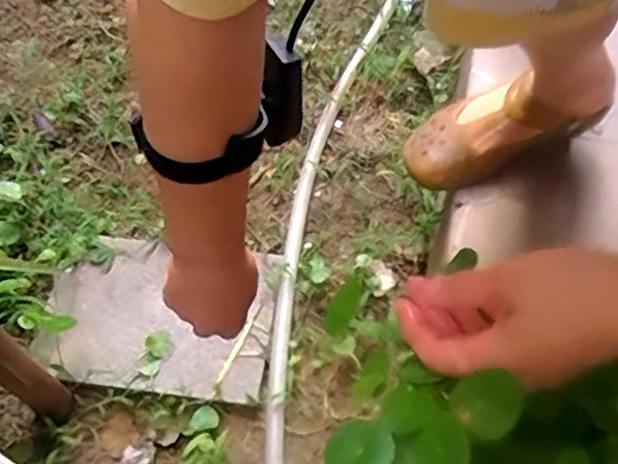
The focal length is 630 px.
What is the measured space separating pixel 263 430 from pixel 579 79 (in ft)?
1.755

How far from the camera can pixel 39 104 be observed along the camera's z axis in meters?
1.015

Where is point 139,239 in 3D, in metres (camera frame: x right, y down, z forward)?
(-0.238, 0.011, 0.897)

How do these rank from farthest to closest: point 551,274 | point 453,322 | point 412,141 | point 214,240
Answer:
point 412,141 > point 214,240 > point 453,322 > point 551,274

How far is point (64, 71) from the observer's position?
1053mm

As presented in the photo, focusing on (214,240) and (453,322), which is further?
(214,240)

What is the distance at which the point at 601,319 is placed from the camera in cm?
28.9

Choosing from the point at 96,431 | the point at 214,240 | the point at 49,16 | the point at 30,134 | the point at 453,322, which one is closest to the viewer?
the point at 453,322

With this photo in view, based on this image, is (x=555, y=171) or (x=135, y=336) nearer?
(x=555, y=171)

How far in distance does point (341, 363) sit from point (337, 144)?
0.328m

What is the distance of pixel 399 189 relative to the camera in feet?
3.015

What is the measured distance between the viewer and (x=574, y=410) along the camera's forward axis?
14.52 inches

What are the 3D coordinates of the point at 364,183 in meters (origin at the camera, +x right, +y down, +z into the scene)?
(0.082, -0.070, 0.926)

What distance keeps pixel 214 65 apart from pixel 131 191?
2.119 ft

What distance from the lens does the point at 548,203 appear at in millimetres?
729

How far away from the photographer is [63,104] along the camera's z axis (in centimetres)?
102.0

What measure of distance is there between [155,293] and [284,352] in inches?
7.64

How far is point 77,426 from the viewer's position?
0.787 m

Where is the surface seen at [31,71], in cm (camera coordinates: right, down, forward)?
(-45.3, -26.1, 104.9)

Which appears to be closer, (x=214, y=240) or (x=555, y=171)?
(x=214, y=240)

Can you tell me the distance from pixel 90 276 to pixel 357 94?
1.565 ft

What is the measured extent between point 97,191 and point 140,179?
0.063 meters

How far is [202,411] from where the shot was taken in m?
0.772
